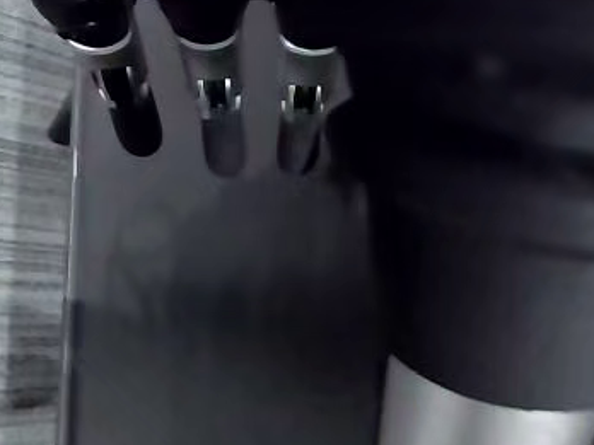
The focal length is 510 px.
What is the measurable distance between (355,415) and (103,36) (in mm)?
139

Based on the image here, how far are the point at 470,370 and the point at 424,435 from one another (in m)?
0.014

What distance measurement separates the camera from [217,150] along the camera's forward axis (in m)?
0.176

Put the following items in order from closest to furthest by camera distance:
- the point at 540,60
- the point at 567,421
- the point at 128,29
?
the point at 540,60
the point at 567,421
the point at 128,29

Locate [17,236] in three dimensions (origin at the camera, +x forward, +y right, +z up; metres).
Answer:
(0.633, -0.333, -0.017)

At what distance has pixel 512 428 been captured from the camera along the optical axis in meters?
0.069

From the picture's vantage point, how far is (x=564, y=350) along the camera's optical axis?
0.205 feet

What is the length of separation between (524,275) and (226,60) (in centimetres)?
10.9

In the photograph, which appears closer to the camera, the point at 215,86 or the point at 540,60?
the point at 540,60

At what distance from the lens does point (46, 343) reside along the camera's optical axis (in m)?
0.636

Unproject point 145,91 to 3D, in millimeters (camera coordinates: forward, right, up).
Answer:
(159, -45, 39)

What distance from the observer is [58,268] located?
0.655m

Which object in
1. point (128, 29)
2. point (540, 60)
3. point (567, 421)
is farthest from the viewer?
point (128, 29)

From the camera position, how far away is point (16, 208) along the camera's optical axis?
63.5 cm

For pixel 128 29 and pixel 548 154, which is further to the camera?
pixel 128 29

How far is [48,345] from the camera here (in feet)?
2.092

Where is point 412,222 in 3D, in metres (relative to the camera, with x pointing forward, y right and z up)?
(0.062, 0.014, 0.000)

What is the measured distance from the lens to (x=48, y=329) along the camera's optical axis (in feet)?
2.099

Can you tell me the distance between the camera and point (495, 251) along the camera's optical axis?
6.0cm

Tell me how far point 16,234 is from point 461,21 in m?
0.680

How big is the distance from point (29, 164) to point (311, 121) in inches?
23.53

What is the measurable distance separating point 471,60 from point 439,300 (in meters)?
0.031
